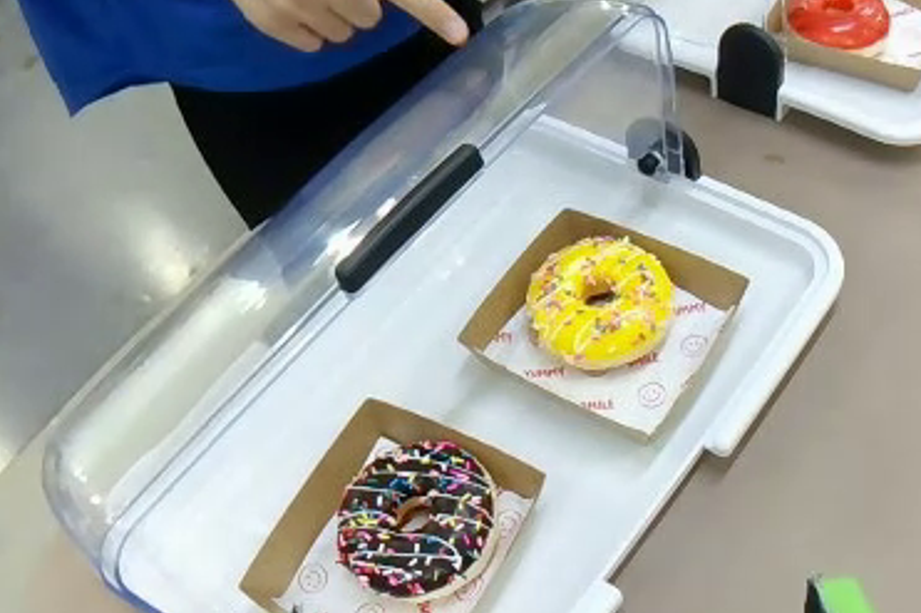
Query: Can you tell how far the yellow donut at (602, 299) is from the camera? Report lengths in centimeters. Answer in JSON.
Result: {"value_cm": 58.4}
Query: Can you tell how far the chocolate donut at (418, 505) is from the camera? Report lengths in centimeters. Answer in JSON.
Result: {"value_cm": 49.9}
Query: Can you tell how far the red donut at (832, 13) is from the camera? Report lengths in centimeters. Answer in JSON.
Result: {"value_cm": 68.6}
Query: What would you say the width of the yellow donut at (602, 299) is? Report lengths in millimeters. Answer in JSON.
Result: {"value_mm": 91}
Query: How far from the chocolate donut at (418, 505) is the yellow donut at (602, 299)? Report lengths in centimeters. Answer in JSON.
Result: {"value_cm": 18.4}
